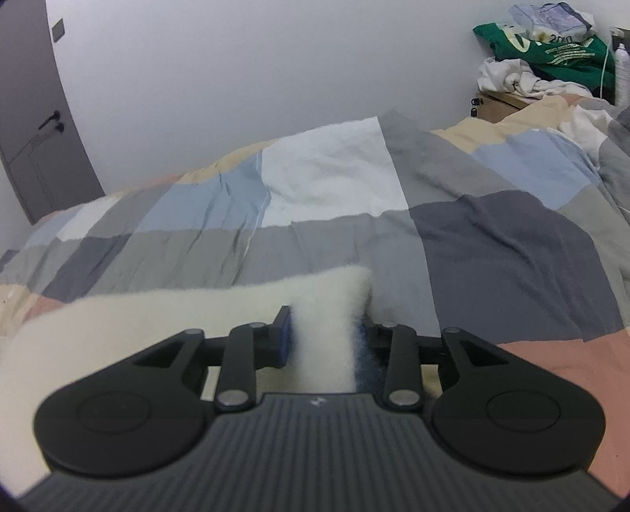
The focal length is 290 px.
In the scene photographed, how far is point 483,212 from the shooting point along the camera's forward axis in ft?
0.83

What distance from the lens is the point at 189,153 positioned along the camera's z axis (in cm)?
104.7

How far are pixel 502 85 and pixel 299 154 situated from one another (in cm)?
71.0

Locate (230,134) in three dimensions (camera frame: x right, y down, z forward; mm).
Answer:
(-328, -424, 998)

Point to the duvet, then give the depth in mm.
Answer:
[491, 244], 235 mm

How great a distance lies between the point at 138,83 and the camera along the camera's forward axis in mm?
856

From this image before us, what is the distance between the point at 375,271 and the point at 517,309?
5.01 inches

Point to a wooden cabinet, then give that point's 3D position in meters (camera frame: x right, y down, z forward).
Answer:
(497, 104), at (0.551, -0.441, 0.696)

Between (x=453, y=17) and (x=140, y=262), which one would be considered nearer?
(x=140, y=262)

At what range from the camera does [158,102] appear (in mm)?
913

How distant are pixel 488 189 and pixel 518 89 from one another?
63.8 cm

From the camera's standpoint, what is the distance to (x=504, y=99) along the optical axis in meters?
0.66

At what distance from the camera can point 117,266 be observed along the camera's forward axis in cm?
37.0

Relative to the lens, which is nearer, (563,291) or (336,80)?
(563,291)

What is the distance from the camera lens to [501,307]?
0.19 meters

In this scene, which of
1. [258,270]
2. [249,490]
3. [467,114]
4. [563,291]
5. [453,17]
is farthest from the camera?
[467,114]

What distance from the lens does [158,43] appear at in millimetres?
762

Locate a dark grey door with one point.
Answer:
(36,130)

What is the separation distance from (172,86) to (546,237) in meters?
1.18

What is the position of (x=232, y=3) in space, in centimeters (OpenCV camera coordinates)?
(-28.8, -81.9, 68.8)

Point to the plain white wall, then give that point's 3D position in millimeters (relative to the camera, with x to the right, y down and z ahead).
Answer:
[256, 71], at (-212, -602, 850)
